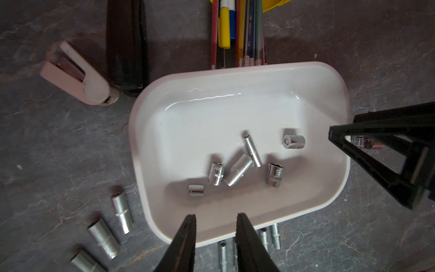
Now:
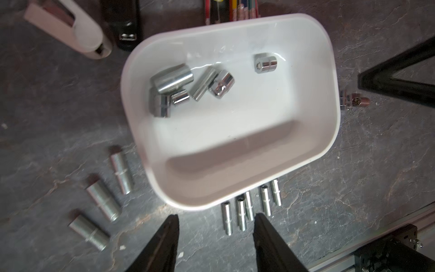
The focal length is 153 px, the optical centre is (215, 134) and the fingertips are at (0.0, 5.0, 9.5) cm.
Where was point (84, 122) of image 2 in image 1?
[90, 164]
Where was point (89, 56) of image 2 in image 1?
[97, 104]
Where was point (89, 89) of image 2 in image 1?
[96, 133]
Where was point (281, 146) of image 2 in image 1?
[284, 185]
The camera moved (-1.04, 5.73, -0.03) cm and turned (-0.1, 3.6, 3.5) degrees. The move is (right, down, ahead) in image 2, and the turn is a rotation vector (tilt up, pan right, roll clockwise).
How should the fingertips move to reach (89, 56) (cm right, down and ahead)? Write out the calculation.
Match in image 1: (97, 104)
Lens distortion: small
Corrected for the turn = (97, 104) rotated by (0.1, -3.6, -3.5) degrees = (79, 110)
Shift in y = 110 − 56 = 54 px
Pixels from centre = 110 − 134 = -24 px
Depth = (focal length × move down − pixels from centre × move ahead) ÷ shift = (153 × 5.73 − (-24) × (-0.03)) ÷ 54 = (876.69 − 0.72) ÷ 54 = 875.97 ÷ 54 = 16.2 cm
Right of the camera ≈ -13.5 cm
Down from the camera ≈ -7.8 cm
Offset = (right, down, depth) − fingertips = (-13.5, -7.8, 16.2) − (0.0, 5.0, 9.5) = (-13.5, -12.8, 6.7) cm
Would the fingertips close on that exact spot? no
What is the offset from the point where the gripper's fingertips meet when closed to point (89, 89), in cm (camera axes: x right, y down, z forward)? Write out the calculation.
Match in image 1: (96, 133)
Lens distortion: small
Corrected for the turn = (96, 133) rotated by (0.1, -3.6, -3.5) degrees = (80, 141)
Shift in y = 141 − 89 = 52 px
Pixels from centre = 141 − 134 = 7 px
Depth = (focal length × move down − pixels from centre × move ahead) ÷ shift = (153 × 5.73 − 7 × (-0.03)) ÷ 52 = (876.69 − (-0.21)) ÷ 52 = 876.9 ÷ 52 = 16.9 cm
Right of the camera ≈ -14.0 cm
Down from the camera ≈ -4.7 cm
Offset = (right, down, depth) − fingertips = (-14.0, -4.7, 16.9) − (0.0, 5.0, 9.5) = (-14.0, -9.7, 7.4) cm
Would the fingertips close on that exact spot? no
